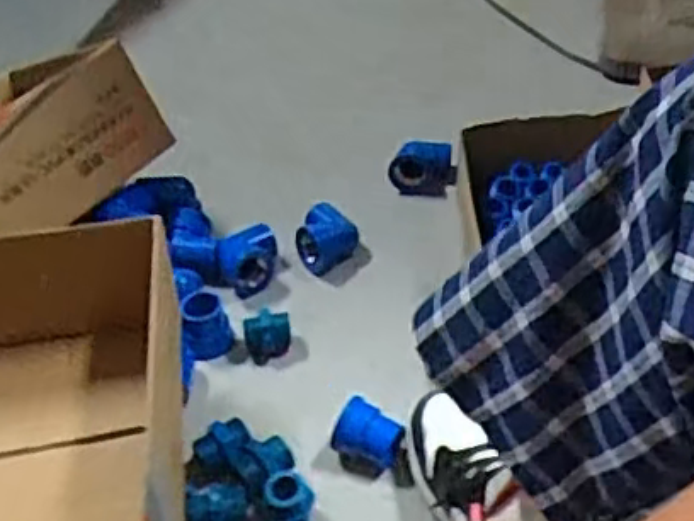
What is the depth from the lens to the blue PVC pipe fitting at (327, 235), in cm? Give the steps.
Edges: (345, 215), (303, 266)
Real span parallel to the image plane ~ 6.8 cm
Apparent span = sqrt((345 - 303)**2 + (266 - 215)**2) = 66 px
Focal length ~ 960 px
Depth = focal length * real span / apparent span = 960 * 6.8 / 66 = 98.9 cm
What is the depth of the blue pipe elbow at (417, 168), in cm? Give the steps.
Edges: (387, 168), (455, 168)
Real span parallel to the image plane ~ 7.7 cm
Apparent span = 455 - 387 = 68 px
Depth = focal length * real span / apparent span = 960 * 7.7 / 68 = 108.7 cm
